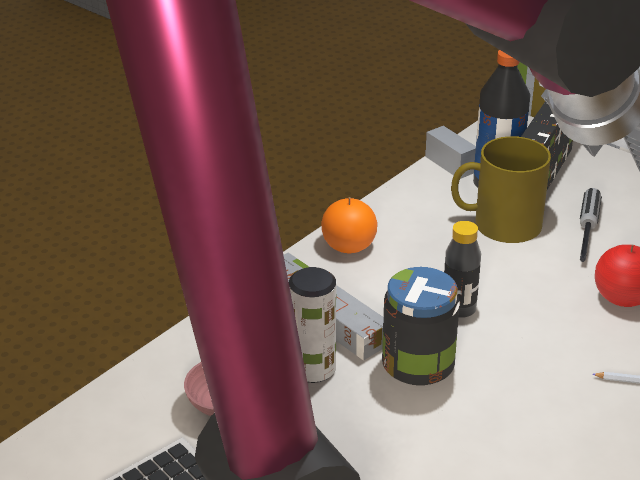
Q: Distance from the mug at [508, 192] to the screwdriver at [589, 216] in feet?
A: 0.4
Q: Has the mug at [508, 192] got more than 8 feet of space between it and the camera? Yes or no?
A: No.
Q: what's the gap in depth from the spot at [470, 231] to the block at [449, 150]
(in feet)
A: 1.0
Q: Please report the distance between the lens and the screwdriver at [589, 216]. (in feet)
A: 5.4
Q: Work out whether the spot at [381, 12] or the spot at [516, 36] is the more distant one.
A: spot at [381, 12]
